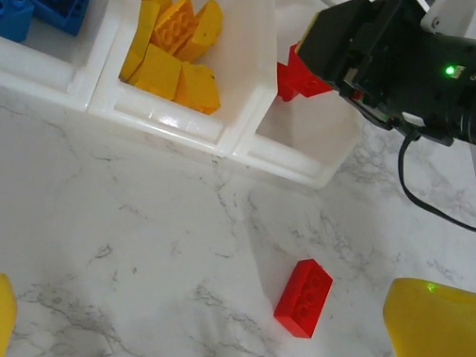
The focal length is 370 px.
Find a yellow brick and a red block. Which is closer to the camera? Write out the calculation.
Yellow brick: at (155, 77), depth ≈ 29.1 cm
Red block: at (298, 309), depth ≈ 32.1 cm
Compare the depths: 29.1 < 32.1
Answer: yellow brick
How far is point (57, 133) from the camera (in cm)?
27.2
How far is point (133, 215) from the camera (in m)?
0.286
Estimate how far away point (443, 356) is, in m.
0.074
